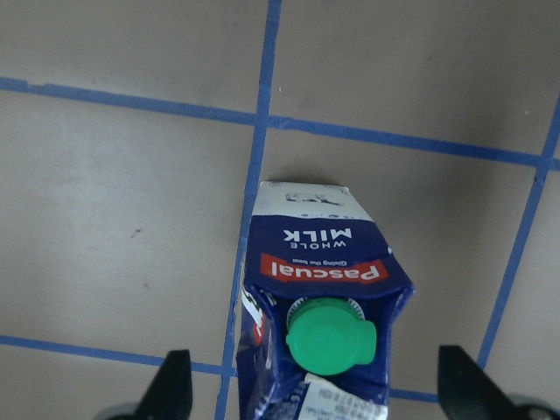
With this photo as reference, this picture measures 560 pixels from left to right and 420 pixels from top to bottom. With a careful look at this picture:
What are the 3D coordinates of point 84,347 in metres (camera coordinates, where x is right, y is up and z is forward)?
(-0.185, -0.128, 0.382)

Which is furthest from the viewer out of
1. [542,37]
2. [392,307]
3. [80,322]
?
[80,322]

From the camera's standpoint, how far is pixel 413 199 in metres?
0.340

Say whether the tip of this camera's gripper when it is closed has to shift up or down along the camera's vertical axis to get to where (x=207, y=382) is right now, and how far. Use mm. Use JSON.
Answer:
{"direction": "down", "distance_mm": 107}

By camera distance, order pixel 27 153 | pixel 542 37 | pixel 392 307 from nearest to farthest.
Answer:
pixel 392 307
pixel 542 37
pixel 27 153

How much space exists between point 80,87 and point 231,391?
11.88 inches

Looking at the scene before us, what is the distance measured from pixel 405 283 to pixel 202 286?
230 mm

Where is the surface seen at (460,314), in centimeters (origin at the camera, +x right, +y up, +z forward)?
(16.3, -9.4, 36.8)

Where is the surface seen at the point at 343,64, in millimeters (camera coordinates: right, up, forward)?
(48, 113, 312)

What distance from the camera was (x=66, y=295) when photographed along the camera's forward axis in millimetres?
368

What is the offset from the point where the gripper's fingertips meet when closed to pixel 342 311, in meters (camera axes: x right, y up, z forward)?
(0.012, 0.019, -0.002)

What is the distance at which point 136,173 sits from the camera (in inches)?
13.28

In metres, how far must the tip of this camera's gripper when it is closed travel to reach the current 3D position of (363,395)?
0.026

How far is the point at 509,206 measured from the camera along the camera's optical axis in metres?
0.341

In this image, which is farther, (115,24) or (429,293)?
(429,293)

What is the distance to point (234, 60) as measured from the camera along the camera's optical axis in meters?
0.313

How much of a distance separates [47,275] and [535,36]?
17.61 inches

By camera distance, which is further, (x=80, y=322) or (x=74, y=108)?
(x=80, y=322)

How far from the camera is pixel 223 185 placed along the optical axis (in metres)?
0.339

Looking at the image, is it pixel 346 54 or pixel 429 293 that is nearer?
pixel 346 54

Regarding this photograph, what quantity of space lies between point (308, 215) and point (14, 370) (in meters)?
0.347

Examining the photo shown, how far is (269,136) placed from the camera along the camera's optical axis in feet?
1.074

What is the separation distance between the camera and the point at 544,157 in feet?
1.080

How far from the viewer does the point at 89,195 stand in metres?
0.343

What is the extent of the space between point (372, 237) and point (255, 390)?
9.6 cm

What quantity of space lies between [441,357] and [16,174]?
1.150ft

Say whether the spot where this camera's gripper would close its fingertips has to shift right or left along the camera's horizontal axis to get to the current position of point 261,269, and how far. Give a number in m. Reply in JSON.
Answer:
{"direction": "left", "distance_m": 0.021}
